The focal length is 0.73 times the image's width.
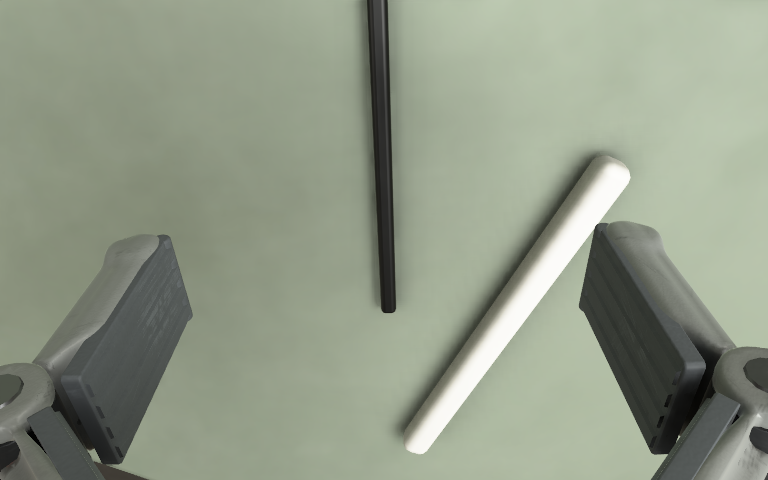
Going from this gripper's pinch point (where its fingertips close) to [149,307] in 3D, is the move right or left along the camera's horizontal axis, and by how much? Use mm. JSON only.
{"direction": "left", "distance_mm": 49}

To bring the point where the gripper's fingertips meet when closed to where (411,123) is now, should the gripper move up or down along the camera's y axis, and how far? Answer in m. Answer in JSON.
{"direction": "up", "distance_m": 0.045}

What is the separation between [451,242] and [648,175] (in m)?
0.071

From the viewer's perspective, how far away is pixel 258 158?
19.1cm

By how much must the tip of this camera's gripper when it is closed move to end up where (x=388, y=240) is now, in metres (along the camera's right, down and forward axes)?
(0.002, -0.007, 0.066)

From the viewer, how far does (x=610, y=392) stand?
0.255 meters

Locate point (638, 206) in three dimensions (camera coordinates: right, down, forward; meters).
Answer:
(0.090, -0.012, 0.201)

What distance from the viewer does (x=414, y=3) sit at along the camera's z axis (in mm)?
163

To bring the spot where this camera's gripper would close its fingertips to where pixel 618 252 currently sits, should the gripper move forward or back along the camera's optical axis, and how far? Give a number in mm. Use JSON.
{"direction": "back", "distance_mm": 18}

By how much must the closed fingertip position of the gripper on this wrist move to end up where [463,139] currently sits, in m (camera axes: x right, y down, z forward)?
(0.027, -0.040, 0.051)

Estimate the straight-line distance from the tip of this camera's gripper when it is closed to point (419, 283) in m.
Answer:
0.086

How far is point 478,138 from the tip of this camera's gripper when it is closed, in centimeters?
7.2

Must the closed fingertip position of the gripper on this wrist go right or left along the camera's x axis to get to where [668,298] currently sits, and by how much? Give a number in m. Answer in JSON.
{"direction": "right", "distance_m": 0.053}

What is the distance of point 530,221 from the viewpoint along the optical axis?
0.204m

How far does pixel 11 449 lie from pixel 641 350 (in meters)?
0.108

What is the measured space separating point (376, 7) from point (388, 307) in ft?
0.360

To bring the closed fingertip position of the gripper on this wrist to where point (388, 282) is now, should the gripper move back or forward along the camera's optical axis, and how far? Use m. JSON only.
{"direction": "forward", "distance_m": 0.076}

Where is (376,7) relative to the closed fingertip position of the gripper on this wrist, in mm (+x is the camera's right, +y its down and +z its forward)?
(-2, -72, 22)

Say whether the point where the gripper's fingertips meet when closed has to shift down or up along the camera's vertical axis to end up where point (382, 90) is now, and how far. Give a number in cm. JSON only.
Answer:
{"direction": "up", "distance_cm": 5.2}

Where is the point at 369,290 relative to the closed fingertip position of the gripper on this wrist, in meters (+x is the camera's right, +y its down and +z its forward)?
(-0.005, 0.013, 0.086)
